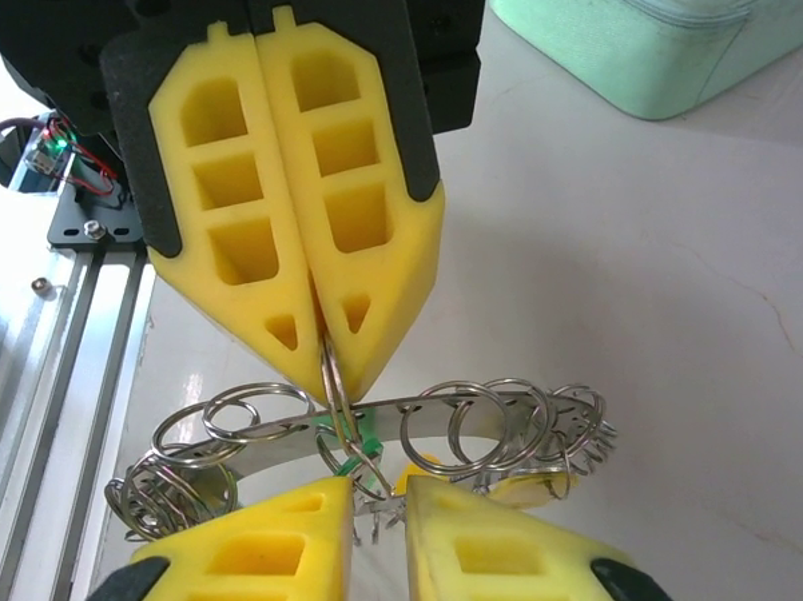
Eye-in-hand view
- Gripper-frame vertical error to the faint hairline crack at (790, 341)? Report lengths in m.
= down 0.091
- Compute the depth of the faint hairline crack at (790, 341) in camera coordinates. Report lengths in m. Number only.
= 0.330
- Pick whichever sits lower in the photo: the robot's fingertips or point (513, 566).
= Point (513, 566)
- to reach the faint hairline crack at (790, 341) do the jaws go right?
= Yes
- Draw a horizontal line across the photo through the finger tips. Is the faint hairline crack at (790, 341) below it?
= No
